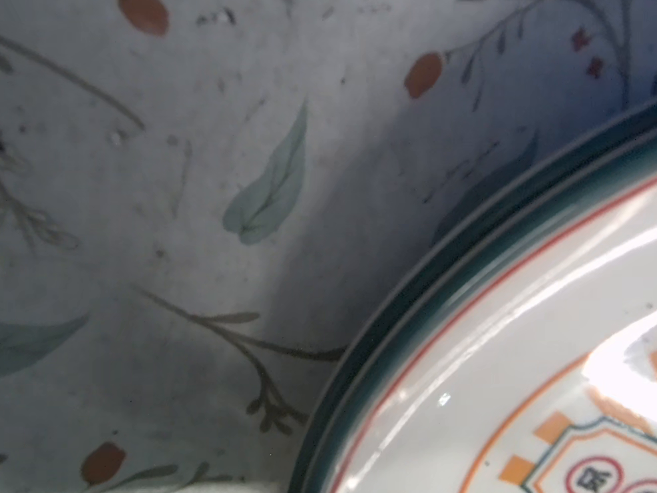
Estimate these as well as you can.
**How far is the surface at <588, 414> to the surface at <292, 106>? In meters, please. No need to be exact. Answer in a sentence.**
Taking depth into account, the surface at <588, 414> and the surface at <292, 106> are 0.09 m apart.

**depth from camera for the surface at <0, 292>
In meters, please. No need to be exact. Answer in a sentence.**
The surface at <0, 292> is at a depth of 0.08 m.

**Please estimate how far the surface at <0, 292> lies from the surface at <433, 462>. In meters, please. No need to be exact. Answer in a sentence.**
In the real scene, the surface at <0, 292> and the surface at <433, 462> are separated by 0.09 m, point to point.

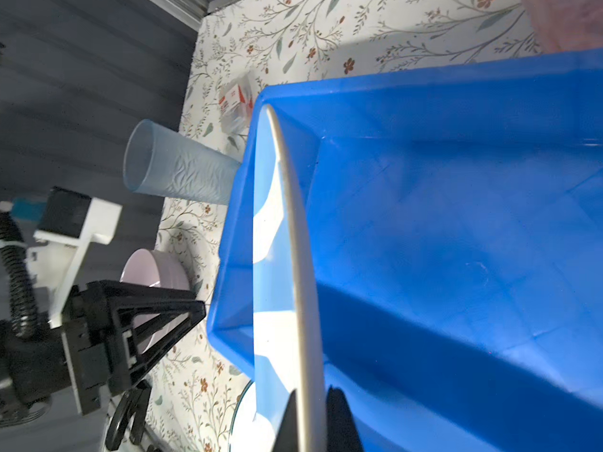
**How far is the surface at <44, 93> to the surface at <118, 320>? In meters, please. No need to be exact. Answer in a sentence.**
Taking depth into account, the surface at <44, 93> and the surface at <118, 320> are 0.48 m apart.

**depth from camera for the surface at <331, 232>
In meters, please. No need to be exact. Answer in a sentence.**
The surface at <331, 232> is at a depth of 0.35 m.

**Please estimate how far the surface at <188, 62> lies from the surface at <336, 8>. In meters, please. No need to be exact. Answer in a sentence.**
In the real scene, the surface at <188, 62> and the surface at <336, 8> are separated by 0.42 m, point to point.

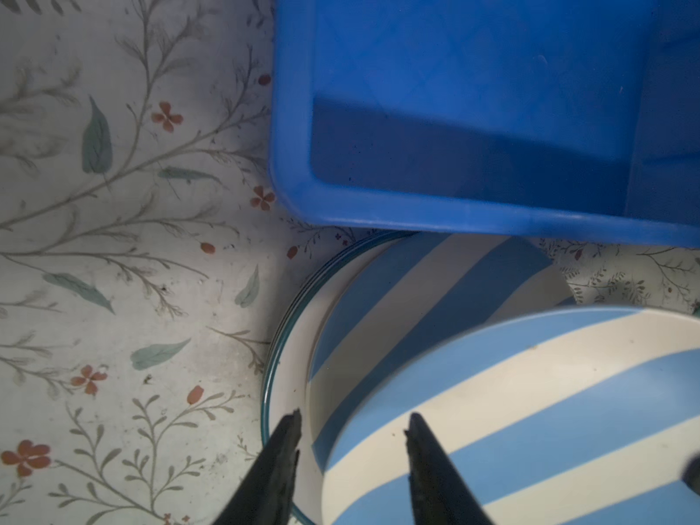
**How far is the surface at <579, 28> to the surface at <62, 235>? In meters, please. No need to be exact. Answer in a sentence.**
Taking depth into account, the surface at <579, 28> and the surface at <62, 235> are 0.39 m apart.

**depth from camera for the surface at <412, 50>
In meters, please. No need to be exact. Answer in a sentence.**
The surface at <412, 50> is at a depth of 0.20 m.

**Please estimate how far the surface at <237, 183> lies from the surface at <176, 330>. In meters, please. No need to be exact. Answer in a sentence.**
In the real scene, the surface at <237, 183> and the surface at <176, 330> are separated by 0.09 m, point to point.

